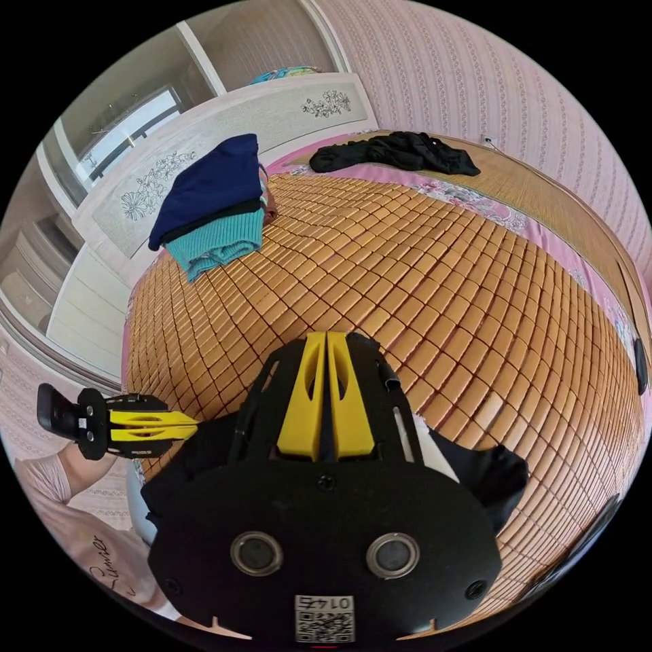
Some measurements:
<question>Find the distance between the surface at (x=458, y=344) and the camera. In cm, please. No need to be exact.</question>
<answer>I'd estimate 21 cm.</answer>
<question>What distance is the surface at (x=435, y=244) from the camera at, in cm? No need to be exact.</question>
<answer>Maybe 29 cm.</answer>
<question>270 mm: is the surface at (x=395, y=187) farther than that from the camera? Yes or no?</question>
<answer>yes</answer>
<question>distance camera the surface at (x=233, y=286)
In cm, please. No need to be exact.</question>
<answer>Looks like 37 cm.</answer>
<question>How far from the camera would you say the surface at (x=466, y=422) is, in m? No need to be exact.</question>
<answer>Around 0.17 m.</answer>
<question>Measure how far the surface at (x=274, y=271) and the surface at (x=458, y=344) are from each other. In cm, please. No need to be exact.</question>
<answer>The distance is about 33 cm.</answer>
